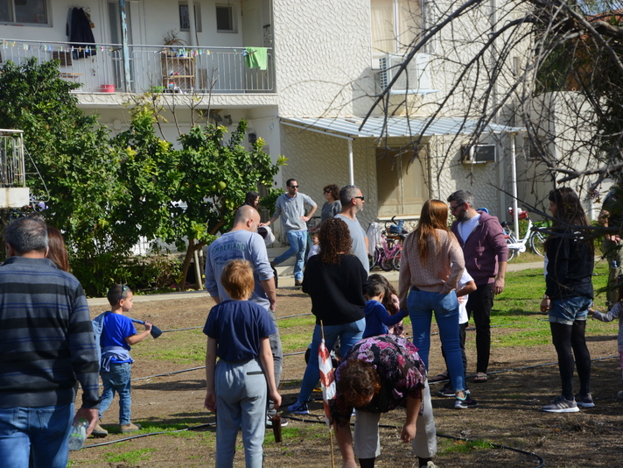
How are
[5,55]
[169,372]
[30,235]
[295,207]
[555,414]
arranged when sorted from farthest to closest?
[5,55] > [295,207] > [169,372] > [555,414] > [30,235]

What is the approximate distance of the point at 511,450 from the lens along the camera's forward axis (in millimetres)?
10689

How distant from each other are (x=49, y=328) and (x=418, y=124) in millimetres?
28151

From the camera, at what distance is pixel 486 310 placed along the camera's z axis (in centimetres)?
1426

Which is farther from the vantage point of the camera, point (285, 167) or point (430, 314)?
point (285, 167)

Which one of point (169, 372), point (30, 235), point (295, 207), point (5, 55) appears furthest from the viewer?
point (5, 55)

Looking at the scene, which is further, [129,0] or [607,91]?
[129,0]

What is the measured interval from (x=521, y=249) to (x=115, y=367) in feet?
84.2

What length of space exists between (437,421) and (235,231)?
227 cm

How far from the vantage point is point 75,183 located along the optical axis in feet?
86.9

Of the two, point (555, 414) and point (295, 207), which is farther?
point (295, 207)

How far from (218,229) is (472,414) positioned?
58.4ft

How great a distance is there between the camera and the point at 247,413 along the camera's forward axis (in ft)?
30.0

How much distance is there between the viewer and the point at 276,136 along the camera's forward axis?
123 feet

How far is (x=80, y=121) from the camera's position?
96.5 ft

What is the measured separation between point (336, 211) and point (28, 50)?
12.8 metres

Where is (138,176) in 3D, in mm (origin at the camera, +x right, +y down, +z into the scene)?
(-3197, -1060, 27770)

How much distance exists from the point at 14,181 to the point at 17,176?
184 mm

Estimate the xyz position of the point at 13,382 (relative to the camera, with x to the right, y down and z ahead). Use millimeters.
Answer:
(-1436, 715, 7235)

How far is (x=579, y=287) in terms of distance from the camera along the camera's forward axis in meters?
12.2

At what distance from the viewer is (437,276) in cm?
1252

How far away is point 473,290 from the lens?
513 inches

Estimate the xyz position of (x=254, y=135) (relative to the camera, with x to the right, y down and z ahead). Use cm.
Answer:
(-147, -252, 3844)
